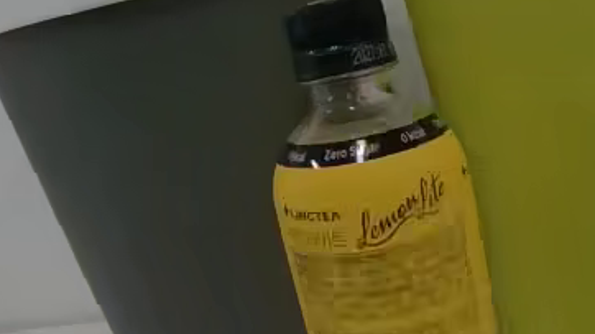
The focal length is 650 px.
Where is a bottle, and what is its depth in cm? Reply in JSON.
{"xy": [383, 242], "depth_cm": 18.4}
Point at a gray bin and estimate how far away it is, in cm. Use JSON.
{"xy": [158, 150], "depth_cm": 28.1}
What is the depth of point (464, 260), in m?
0.195
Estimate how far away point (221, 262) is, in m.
0.309
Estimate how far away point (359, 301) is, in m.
0.191
